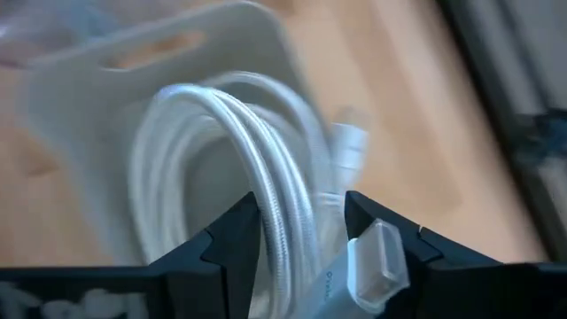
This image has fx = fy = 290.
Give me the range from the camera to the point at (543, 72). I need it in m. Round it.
0.26m

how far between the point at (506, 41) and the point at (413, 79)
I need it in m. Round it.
0.09m

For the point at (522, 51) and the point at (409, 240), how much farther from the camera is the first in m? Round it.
0.19m

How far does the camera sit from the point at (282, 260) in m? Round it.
0.10m

